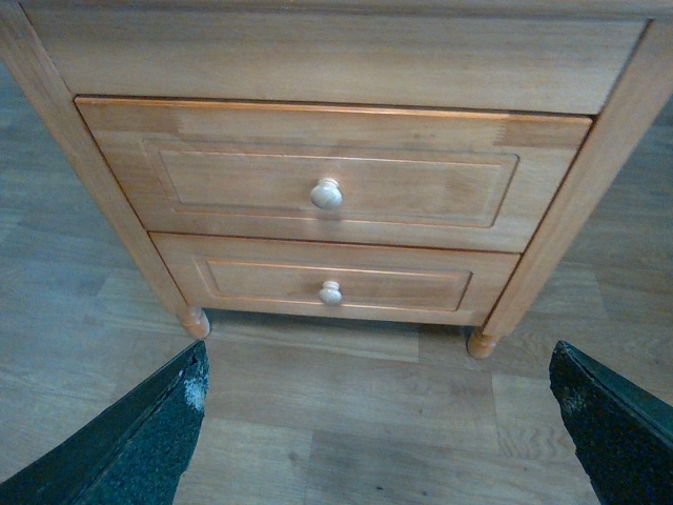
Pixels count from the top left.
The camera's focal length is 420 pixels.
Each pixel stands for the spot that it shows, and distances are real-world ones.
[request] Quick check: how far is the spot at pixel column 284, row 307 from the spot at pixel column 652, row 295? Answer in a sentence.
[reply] Measured point to point, the spot at pixel column 284, row 307 and the spot at pixel column 652, row 295 are 588 millimetres apart.
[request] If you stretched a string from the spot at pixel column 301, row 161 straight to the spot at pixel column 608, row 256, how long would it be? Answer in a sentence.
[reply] distance from the spot at pixel column 301, row 161 to the spot at pixel column 608, row 256 is roughly 628 millimetres
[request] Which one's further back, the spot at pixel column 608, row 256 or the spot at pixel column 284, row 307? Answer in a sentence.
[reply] Between the spot at pixel column 608, row 256 and the spot at pixel column 284, row 307, the one lying at greater depth is the spot at pixel column 608, row 256.
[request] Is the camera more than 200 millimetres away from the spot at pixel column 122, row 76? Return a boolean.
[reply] True
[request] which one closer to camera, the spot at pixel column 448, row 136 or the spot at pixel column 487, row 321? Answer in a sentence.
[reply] For the spot at pixel column 448, row 136 versus the spot at pixel column 487, row 321, closer to the camera is the spot at pixel column 448, row 136.
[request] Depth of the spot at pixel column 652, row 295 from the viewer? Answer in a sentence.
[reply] The distance from the camera to the spot at pixel column 652, row 295 is 663 millimetres.
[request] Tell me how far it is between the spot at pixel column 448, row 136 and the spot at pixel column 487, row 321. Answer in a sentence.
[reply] The distance from the spot at pixel column 448, row 136 to the spot at pixel column 487, row 321 is 286 millimetres.
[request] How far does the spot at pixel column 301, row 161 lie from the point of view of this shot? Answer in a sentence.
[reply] The camera sees the spot at pixel column 301, row 161 at a depth of 330 millimetres.
